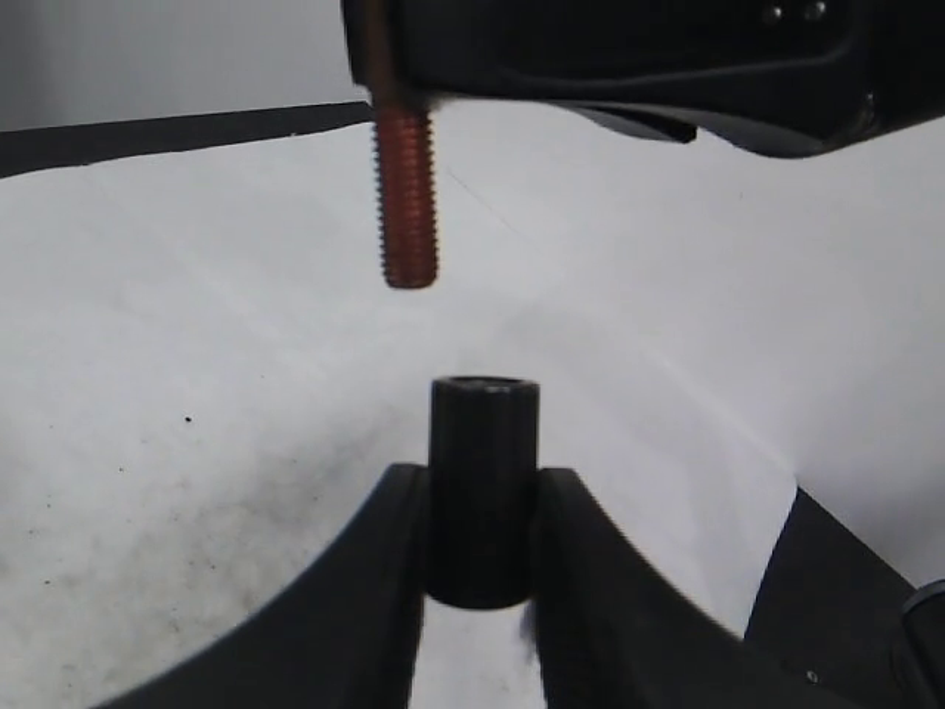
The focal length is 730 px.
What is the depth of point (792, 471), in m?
0.749
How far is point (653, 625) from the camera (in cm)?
7.3
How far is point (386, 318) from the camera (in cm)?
59.3
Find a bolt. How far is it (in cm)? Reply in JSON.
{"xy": [409, 200], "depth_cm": 11.3}
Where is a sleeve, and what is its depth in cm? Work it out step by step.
Pixel: (483, 489)
Edge pixels: (480, 609), (484, 377)
Span in pixels = √((484 − 480)² + (609 − 377)²) = 232 px
Actual span ≈ 3.4 cm
Distance from the camera = focal length × actual span / span in pixels = 730 × 3.4 / 232 = 10.7 cm
